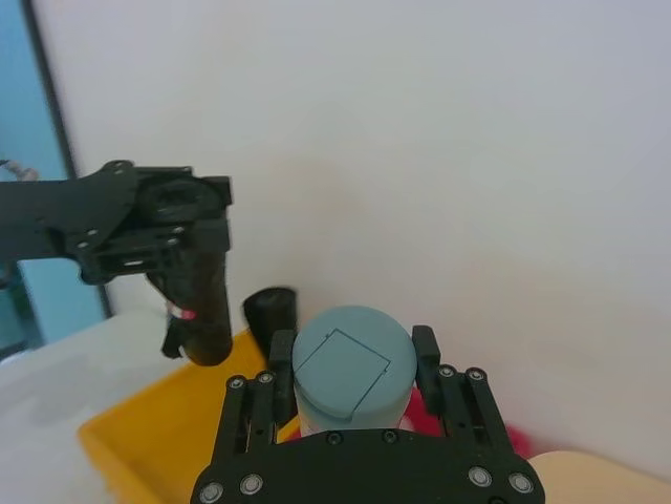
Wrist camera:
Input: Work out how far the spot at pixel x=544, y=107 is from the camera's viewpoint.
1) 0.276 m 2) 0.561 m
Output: 1
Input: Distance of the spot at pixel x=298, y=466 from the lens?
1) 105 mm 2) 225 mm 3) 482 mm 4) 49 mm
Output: 1
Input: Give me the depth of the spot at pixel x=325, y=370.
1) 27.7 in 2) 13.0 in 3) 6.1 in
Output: 3
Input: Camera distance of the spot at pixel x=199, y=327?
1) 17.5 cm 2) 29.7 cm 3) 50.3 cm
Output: 2
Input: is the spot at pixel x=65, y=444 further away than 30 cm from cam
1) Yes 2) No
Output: 1
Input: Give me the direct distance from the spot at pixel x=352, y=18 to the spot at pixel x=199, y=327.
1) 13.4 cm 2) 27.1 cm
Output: 2
